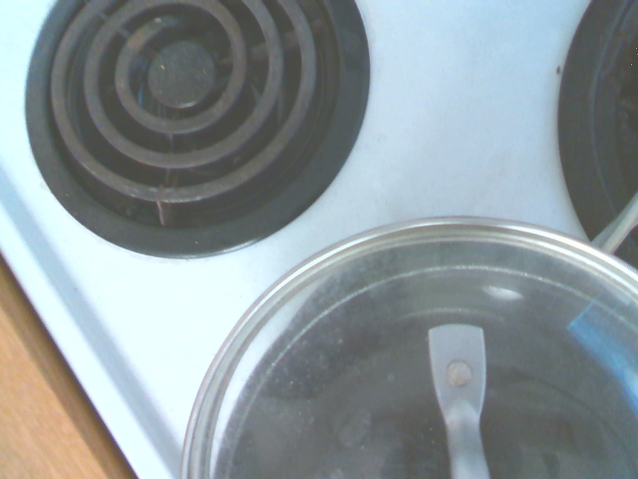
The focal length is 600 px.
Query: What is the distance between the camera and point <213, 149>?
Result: 29.5 cm
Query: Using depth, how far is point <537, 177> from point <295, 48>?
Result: 13.3 cm
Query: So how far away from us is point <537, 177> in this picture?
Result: 28.8 cm
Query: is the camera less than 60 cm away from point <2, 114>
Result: Yes
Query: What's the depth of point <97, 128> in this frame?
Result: 30.5 cm
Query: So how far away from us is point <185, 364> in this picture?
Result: 29.4 cm
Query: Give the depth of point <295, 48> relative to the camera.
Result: 30.2 cm
